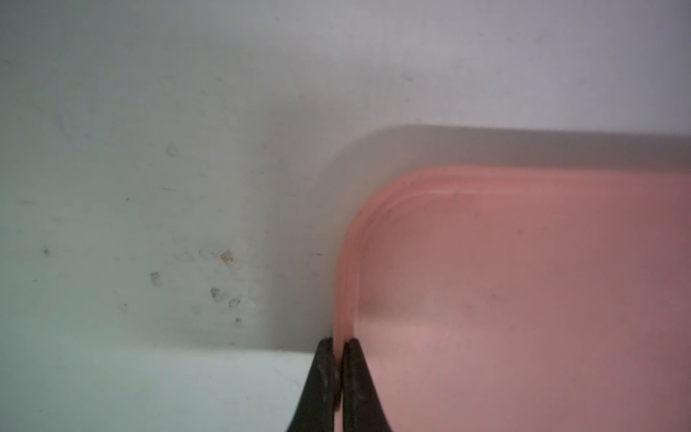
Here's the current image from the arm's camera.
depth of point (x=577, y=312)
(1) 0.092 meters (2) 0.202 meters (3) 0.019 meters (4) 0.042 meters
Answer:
1
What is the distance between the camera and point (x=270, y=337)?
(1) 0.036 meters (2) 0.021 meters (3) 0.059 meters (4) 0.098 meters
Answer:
4
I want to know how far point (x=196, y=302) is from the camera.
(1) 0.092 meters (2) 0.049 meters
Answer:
1
